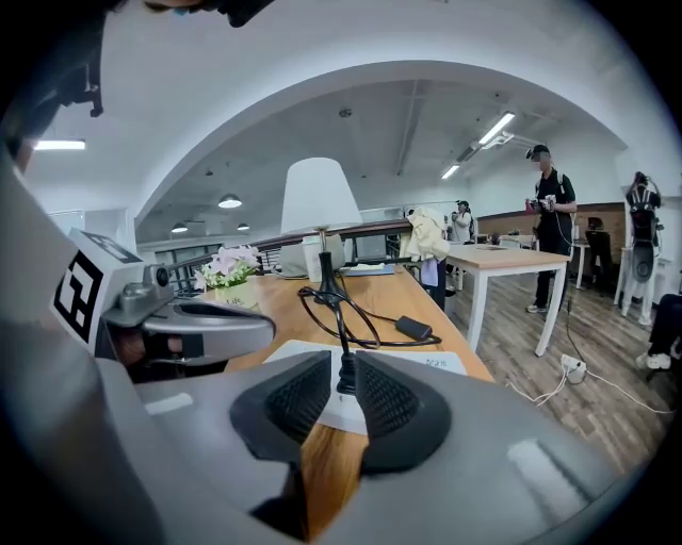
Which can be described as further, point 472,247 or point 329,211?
point 472,247

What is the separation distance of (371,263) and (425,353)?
2.426ft

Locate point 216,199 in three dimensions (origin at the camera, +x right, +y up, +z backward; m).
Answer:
(-4.280, 2.533, -4.440)

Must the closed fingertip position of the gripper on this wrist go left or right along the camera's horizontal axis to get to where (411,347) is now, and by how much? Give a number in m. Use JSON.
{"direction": "right", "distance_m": 0.103}

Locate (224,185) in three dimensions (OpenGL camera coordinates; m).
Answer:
(-3.484, 2.606, -3.824)

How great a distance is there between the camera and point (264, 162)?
3384 millimetres

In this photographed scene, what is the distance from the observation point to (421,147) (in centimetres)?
342.0

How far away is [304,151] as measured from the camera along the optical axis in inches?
131.18

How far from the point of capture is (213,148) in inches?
45.32

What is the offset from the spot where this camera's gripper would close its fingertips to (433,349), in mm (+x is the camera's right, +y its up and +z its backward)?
(132, -52, -83)

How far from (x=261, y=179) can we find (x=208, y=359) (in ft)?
17.924

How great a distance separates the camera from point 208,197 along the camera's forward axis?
4.133 m

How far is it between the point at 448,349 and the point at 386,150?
16.273ft

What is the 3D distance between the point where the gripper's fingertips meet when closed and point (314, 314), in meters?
0.269

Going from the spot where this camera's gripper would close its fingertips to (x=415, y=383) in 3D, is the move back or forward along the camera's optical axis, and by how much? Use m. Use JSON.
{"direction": "back", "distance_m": 0.048}

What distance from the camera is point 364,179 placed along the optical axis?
16.397ft

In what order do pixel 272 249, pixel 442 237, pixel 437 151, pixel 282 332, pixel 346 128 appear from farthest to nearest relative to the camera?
pixel 437 151 > pixel 346 128 > pixel 272 249 > pixel 442 237 > pixel 282 332

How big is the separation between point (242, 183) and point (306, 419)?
223.71 inches

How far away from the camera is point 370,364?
0.284ft

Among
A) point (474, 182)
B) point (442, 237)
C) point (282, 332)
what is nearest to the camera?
point (282, 332)

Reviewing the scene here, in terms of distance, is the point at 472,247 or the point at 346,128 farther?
the point at 346,128

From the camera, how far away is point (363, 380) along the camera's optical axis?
0.090 m

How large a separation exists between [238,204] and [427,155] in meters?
5.294

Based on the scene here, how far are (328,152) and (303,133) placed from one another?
3.219ft

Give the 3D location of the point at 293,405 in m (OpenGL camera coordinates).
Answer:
(-0.023, -0.064, -0.064)

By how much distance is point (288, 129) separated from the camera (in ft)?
8.087

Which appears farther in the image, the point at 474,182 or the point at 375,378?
the point at 474,182
